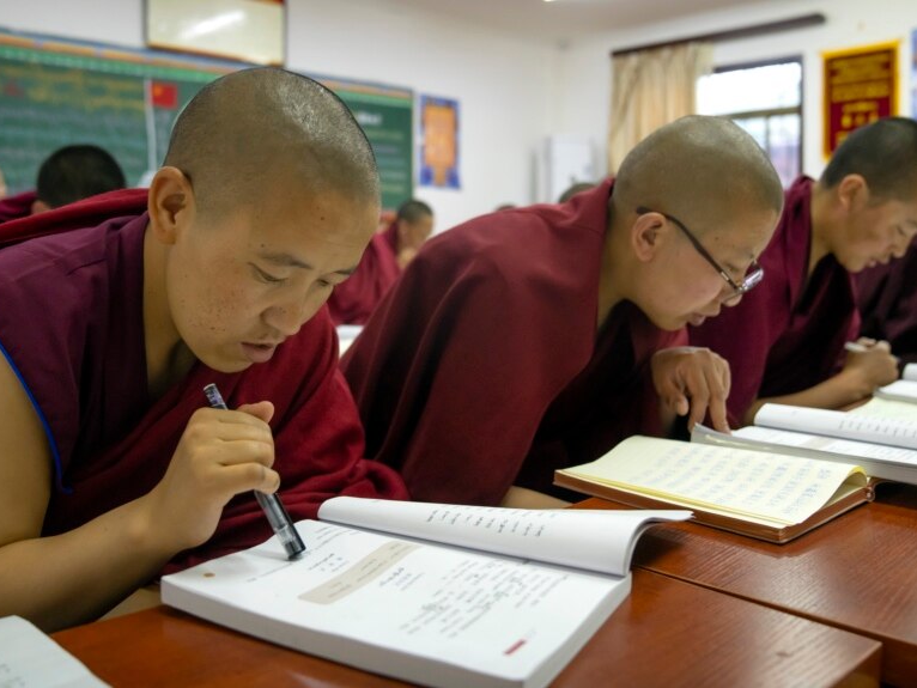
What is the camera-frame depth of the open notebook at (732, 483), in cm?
98.4
